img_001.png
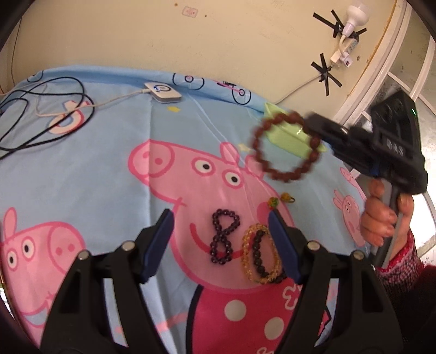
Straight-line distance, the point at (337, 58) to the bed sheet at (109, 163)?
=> Looks like 28 inches.
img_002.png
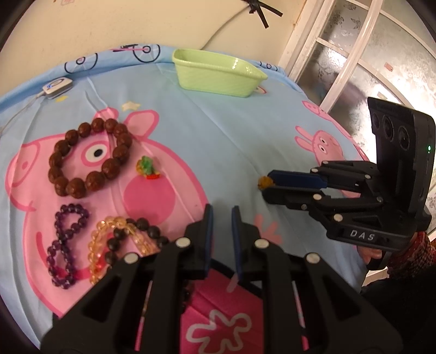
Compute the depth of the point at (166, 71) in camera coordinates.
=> About 12 inches from the camera.
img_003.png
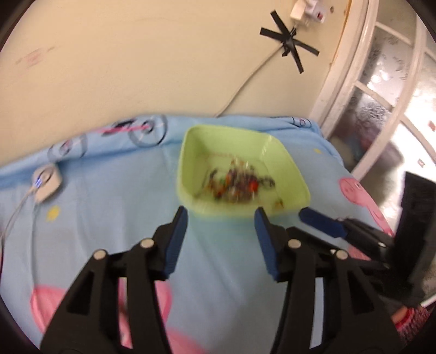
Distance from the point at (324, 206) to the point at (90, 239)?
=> That's roughly 15 inches.
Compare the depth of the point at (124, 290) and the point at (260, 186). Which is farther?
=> My answer is the point at (260, 186).
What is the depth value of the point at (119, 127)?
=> 9 inches.
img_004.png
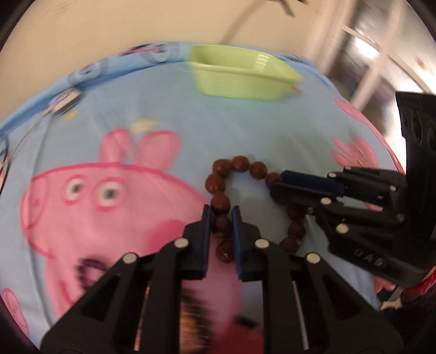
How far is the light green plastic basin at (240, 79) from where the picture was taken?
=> 8 inches, roughly.
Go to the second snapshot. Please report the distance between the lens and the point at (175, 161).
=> The depth is 6 inches.
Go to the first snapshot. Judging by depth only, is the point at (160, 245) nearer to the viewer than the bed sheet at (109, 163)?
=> Yes
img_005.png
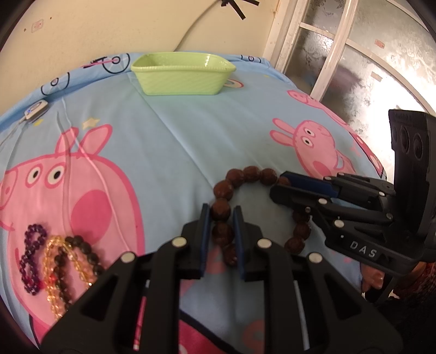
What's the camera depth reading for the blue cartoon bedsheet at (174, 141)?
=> It's about 7 inches away.
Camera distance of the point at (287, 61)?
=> 21 inches from the camera.
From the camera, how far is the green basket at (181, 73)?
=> The camera is 8 inches from the green basket at (181, 73).
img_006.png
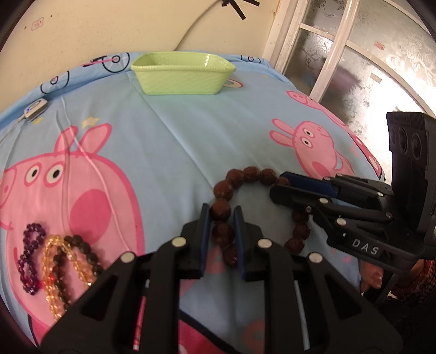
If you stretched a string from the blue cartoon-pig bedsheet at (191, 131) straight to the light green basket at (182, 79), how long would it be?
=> Roughly 4 inches.
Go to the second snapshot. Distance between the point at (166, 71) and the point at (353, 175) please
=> 15 inches or so.
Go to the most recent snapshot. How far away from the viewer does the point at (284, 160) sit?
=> The point at (284, 160) sits about 8 inches away.
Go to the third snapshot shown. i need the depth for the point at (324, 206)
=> Roughly 11 inches.
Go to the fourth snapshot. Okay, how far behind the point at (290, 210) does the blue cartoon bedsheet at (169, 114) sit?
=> That's about 2 inches.
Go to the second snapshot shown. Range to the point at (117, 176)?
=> It's 5 inches away.
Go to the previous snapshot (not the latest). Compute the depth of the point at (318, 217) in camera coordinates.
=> I'd say 4 inches.
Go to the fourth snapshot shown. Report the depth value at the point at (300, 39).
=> Close to 16 inches.
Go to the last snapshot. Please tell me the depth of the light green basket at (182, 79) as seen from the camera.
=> Around 9 inches.
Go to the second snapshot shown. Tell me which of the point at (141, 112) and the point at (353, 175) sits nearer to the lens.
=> It's the point at (353, 175).
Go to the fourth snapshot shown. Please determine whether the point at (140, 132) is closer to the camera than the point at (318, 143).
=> Yes
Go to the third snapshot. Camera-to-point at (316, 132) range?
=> Estimated at 18 inches.
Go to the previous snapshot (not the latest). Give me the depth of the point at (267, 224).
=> The camera is 5 inches from the point at (267, 224).
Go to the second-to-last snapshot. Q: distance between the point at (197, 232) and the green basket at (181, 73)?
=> That's roughly 9 inches.
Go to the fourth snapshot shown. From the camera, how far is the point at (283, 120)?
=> 9 inches from the camera.
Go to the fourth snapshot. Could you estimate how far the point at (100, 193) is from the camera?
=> 5 inches or so.
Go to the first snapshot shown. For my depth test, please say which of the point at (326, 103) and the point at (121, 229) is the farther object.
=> The point at (326, 103) is further away.
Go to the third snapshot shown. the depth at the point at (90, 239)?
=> 6 inches or so.
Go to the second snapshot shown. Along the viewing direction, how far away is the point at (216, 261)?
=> About 4 inches from the camera.
